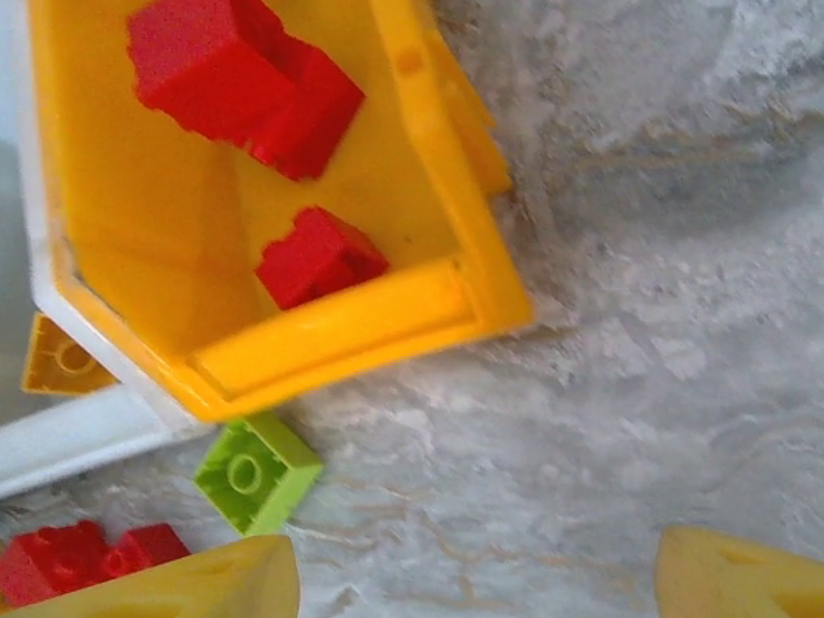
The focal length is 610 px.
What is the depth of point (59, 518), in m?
0.27
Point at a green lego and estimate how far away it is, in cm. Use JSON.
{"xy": [256, 471], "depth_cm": 21.4}
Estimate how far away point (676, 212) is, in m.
0.19
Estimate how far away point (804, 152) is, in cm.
18.0
